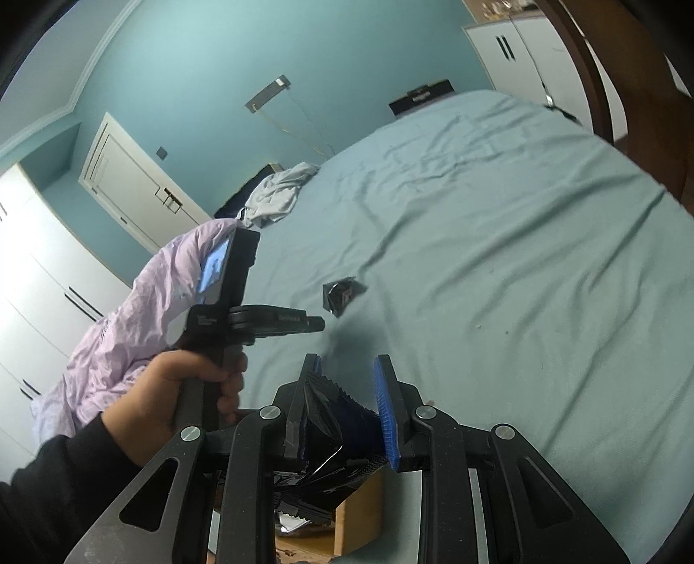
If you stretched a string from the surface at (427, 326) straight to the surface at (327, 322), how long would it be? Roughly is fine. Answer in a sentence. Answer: The surface at (427, 326) and the surface at (327, 322) sit about 15 cm from each other.
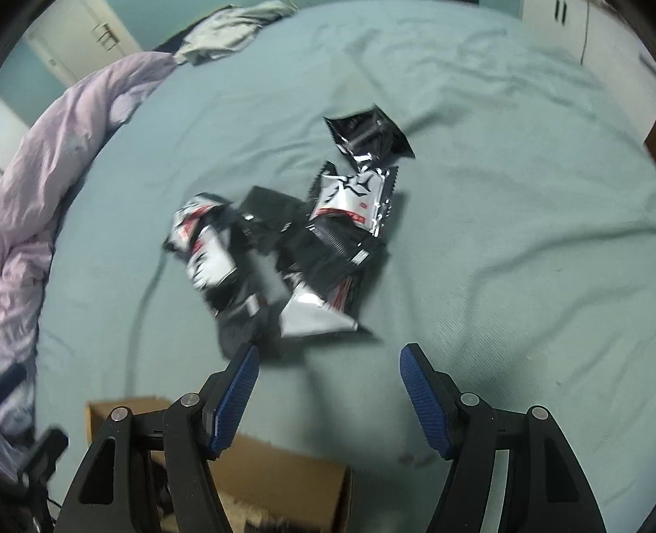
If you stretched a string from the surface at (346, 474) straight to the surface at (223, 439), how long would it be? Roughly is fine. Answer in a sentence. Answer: The surface at (346, 474) and the surface at (223, 439) sit about 10 cm from each other.
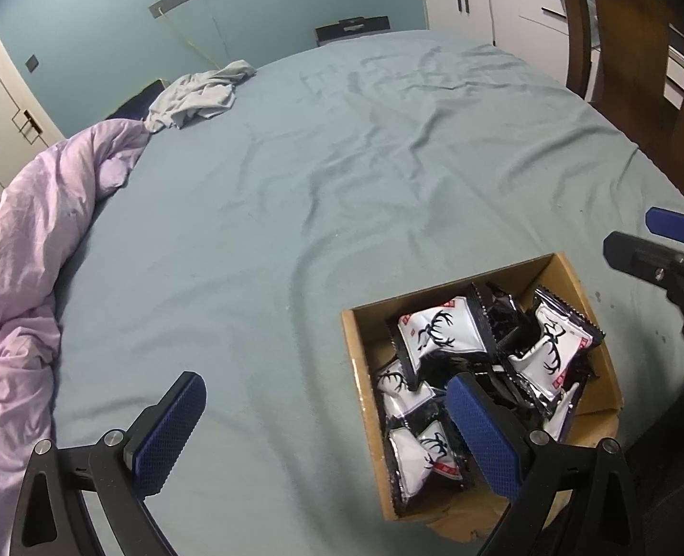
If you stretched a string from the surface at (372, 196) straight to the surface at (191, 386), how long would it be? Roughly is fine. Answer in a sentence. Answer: The surface at (372, 196) and the surface at (191, 386) sit about 30 cm from each other.
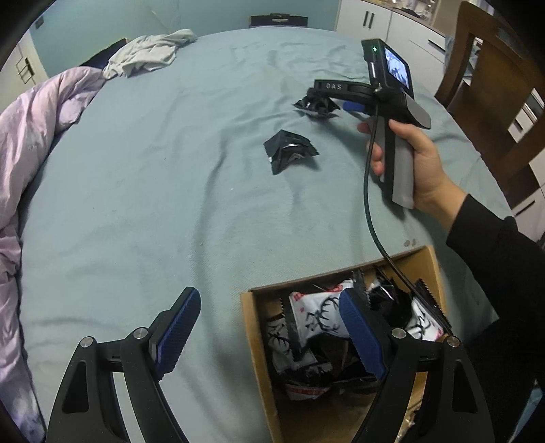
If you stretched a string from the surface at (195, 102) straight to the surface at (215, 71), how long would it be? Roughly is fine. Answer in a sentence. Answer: The surface at (195, 102) and the surface at (215, 71) sit about 15 cm from each other.
